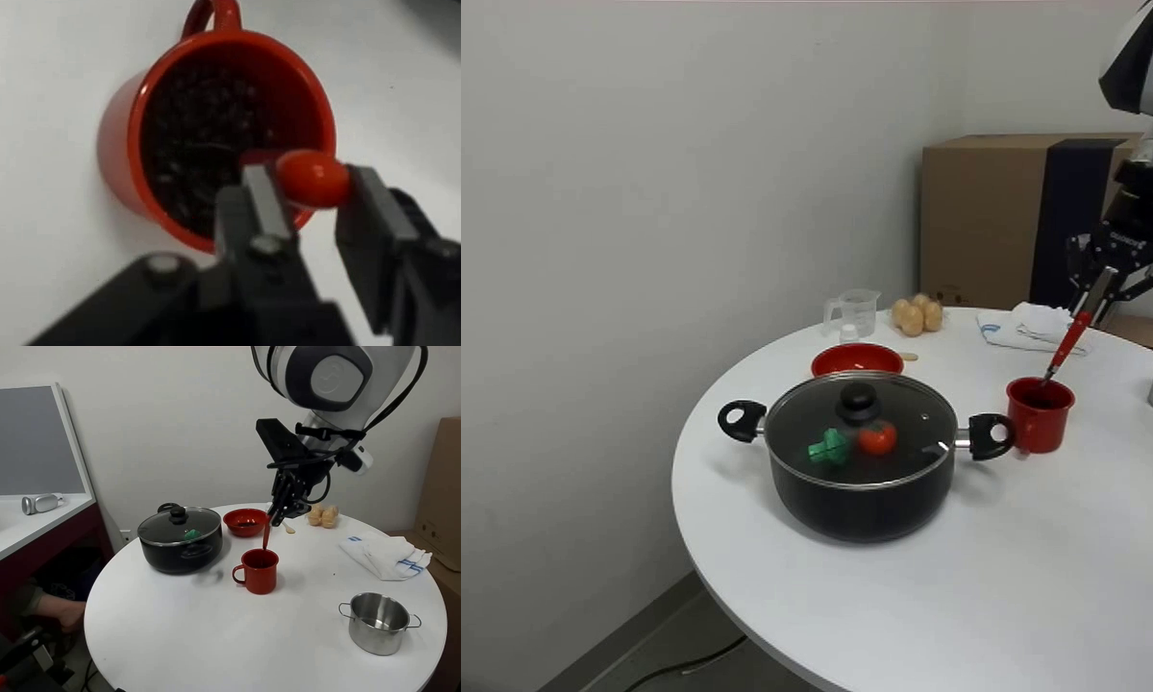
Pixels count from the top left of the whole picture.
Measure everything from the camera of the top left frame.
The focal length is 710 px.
the spoon located at (314, 178) vs the point at (346, 12) closest - the spoon located at (314, 178)
the point at (101, 166) vs the point at (358, 39) closest - the point at (101, 166)
the point at (104, 25) vs the point at (126, 287) closest - the point at (126, 287)
the point at (362, 153) vs the point at (38, 252) closest - the point at (38, 252)
3D distance between the point at (126, 287) and the spoon located at (314, 178) - 6 cm
the point at (38, 252) / the point at (346, 12) distance - 21 cm
the point at (101, 166) to the point at (362, 153) dist - 15 cm
